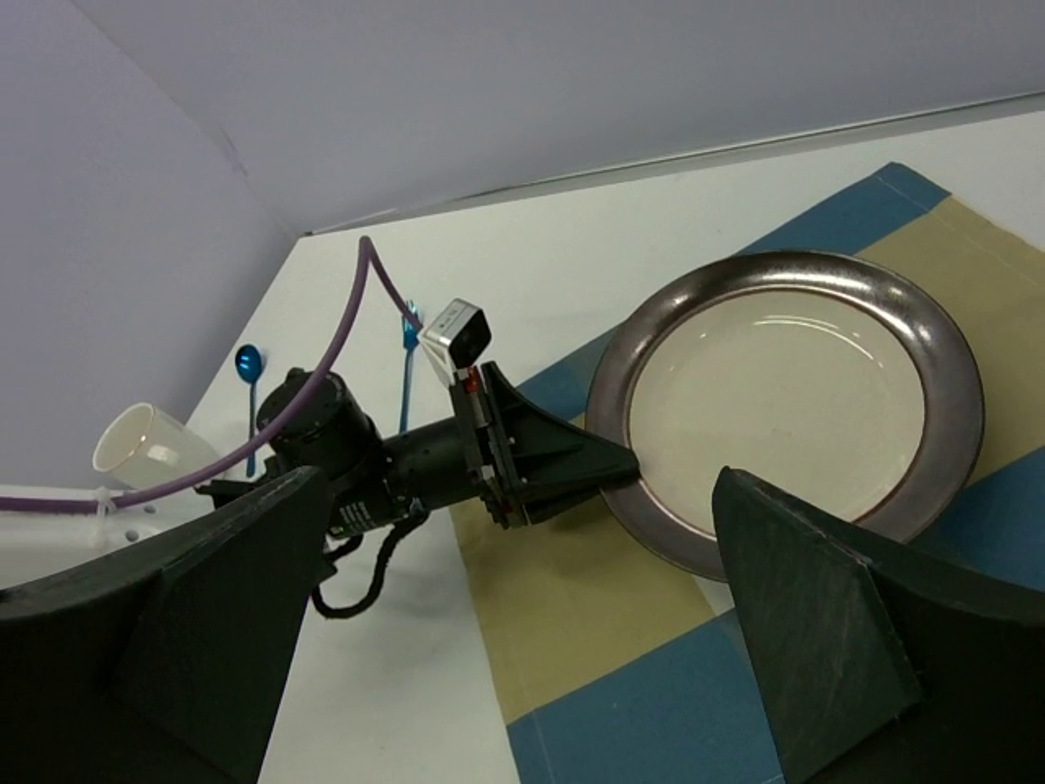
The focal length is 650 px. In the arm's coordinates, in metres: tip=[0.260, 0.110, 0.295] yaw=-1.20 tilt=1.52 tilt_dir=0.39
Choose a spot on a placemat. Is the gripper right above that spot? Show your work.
Placemat: at (626, 685)
Spot straight below the gripper: (762, 716)
Error right in the image: about -0.078 m
Error up in the image: about 0.026 m
Image right, in the arm's axes = (cos(yaw), sin(yaw)) = (cos(-1.20), sin(-1.20)) = (0.362, -0.932)
Image up, in the arm's axes = (-sin(yaw), cos(yaw)) = (0.932, 0.362)
Move = error right * image right + error up * image up = -0.078 * (0.362, -0.932) + 0.026 * (0.932, 0.362) = (-0.004, 0.082) m
Target = tip + move = (0.260, 0.110) + (-0.004, 0.082) = (0.256, 0.192) m
Distance to move = sqrt((-0.004)^2 + 0.082^2) = 0.082 m
Lined up (within 0.02 m)? 0.082 >= 0.02, so no
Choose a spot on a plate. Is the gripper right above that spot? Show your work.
Plate: at (810, 371)
Spot straight below the gripper: (762, 716)
Error right in the image: about 0.080 m
Error up in the image: about 0.187 m
Image right, in the arm's axes = (cos(yaw), sin(yaw)) = (cos(-1.20), sin(-1.20)) = (0.362, -0.932)
Image up, in the arm's axes = (-sin(yaw), cos(yaw)) = (0.932, 0.362)
Move = error right * image right + error up * image up = 0.080 * (0.362, -0.932) + 0.187 * (0.932, 0.362) = (0.203, -0.007) m
Target = tip + move = (0.260, 0.110) + (0.203, -0.007) = (0.463, 0.103) m
Distance to move = sqrt(0.203^2 + (-0.007)^2) = 0.203 m
Lined up (within 0.02 m)? 0.203 >= 0.02, so no
